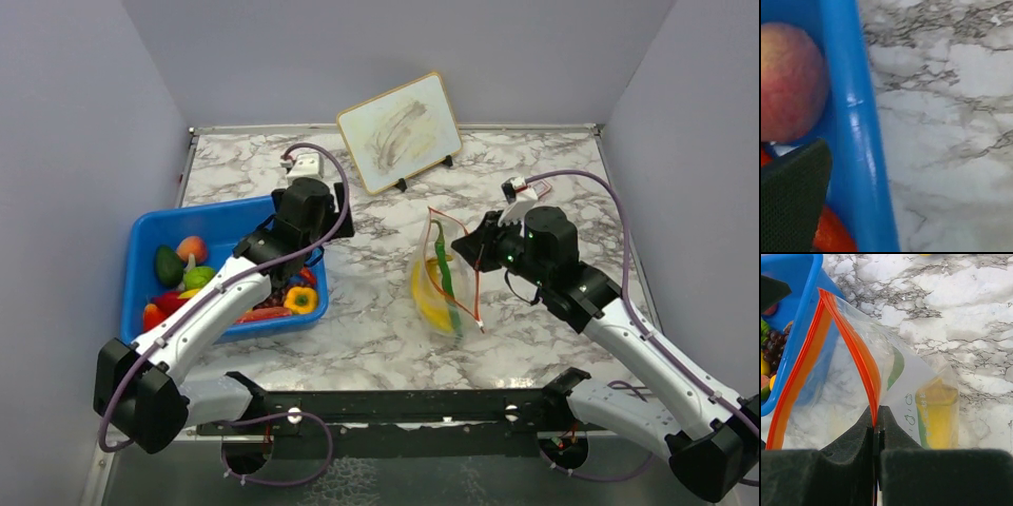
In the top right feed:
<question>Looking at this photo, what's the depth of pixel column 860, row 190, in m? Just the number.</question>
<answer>0.214</answer>
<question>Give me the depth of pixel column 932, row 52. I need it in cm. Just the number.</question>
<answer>34.6</answer>
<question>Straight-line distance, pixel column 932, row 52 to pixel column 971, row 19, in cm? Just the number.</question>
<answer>4.1</answer>
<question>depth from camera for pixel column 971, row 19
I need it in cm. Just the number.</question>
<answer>34.8</answer>
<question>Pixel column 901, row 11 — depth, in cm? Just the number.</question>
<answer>34.9</answer>
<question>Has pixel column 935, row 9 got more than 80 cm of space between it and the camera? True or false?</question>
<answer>False.</answer>
